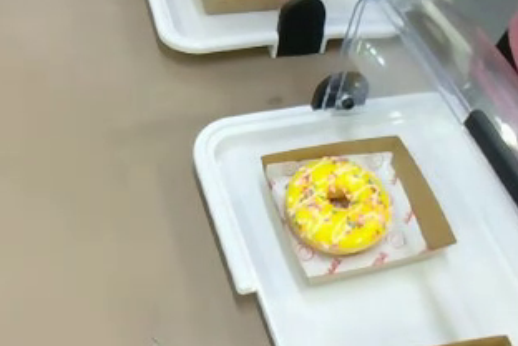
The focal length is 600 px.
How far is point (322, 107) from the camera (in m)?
0.576
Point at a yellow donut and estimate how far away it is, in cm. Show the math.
Pixel: (339, 208)
Edge pixels: (286, 206), (390, 206)
Apparent size = 390 - 286 = 104 px
Real size ≈ 9.2 cm
Distance = focal length * real size / apparent size = 600 * 9.2 / 104 = 53.1 cm
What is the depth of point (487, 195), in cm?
58.1
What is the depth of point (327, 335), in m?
0.466
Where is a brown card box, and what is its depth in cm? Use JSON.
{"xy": [439, 237], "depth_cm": 51.8}
